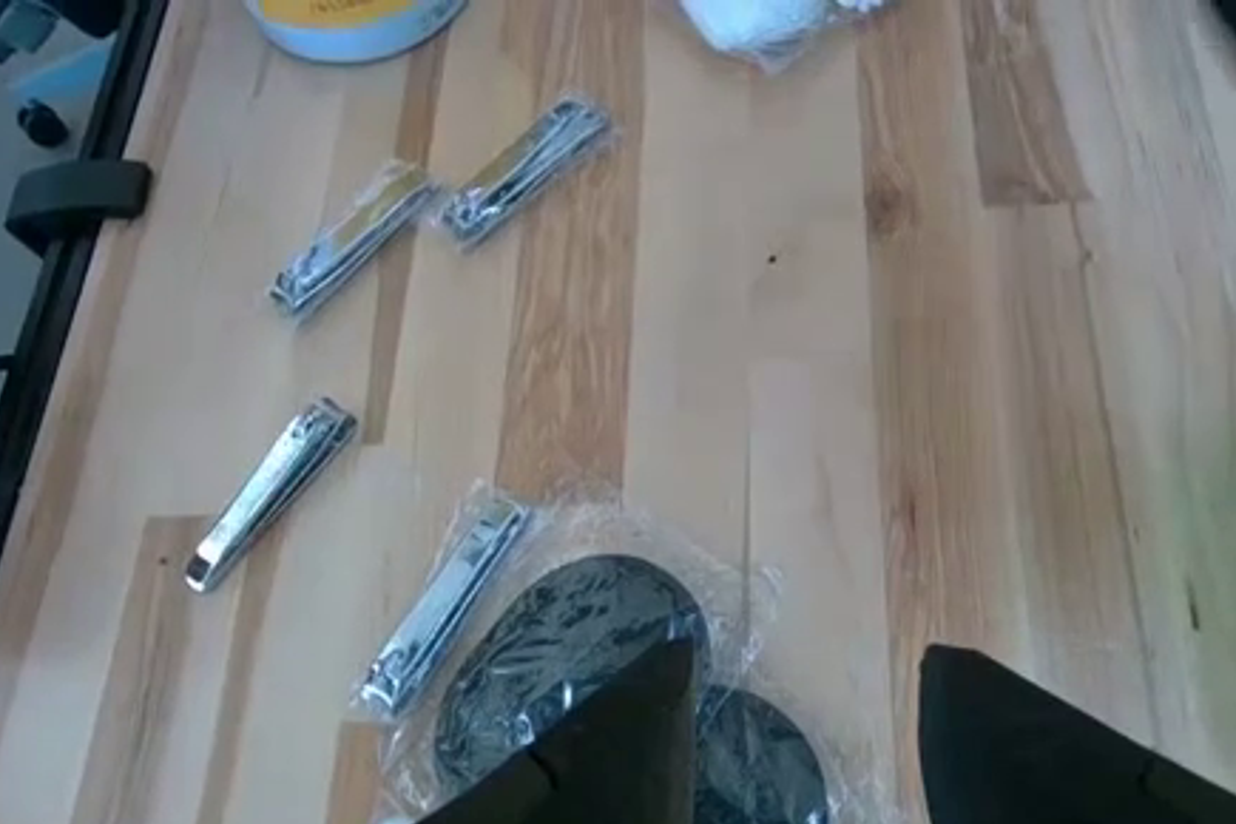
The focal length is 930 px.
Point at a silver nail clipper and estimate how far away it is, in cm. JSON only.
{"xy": [316, 430], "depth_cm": 32.8}
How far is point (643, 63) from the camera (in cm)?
39.1
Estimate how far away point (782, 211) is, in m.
0.355
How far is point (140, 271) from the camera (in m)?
0.379
